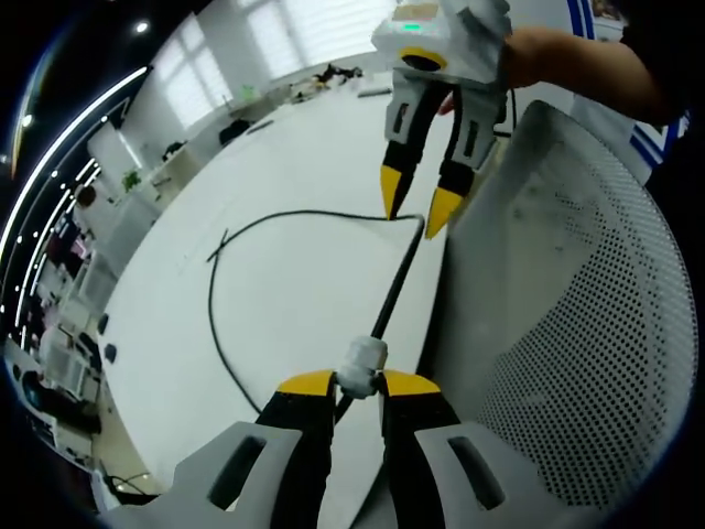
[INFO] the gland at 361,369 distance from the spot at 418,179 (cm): 40.1
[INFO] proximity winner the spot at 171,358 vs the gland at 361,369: gland at 361,369
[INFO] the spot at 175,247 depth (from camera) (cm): 54.3
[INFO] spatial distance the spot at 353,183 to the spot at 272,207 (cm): 18.7
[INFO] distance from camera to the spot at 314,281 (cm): 34.1
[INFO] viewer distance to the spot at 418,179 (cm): 42.1
